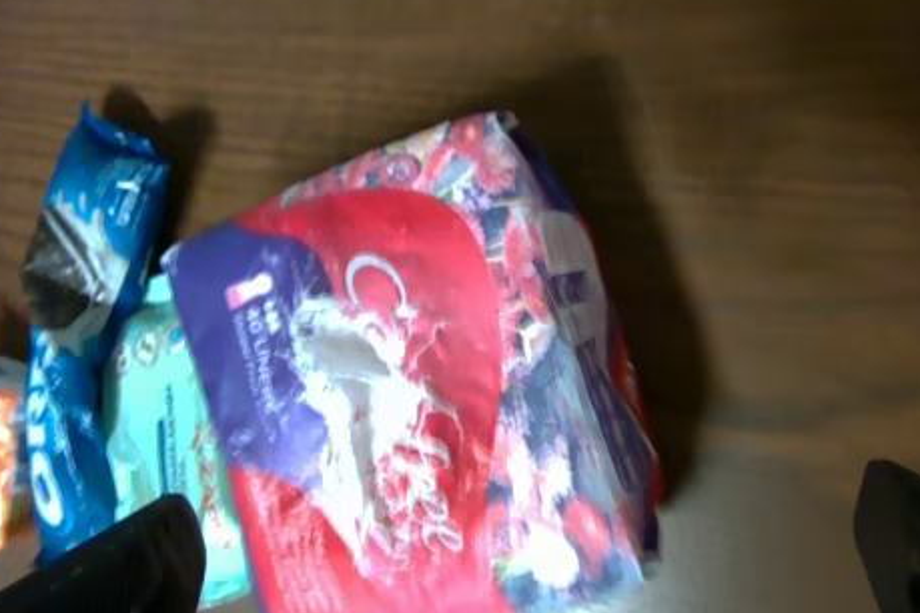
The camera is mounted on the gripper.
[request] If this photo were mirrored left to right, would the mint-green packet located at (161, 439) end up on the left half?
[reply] no
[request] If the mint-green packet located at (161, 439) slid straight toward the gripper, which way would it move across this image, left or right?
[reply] right
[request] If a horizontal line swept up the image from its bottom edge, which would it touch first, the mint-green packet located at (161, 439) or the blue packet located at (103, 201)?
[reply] the mint-green packet
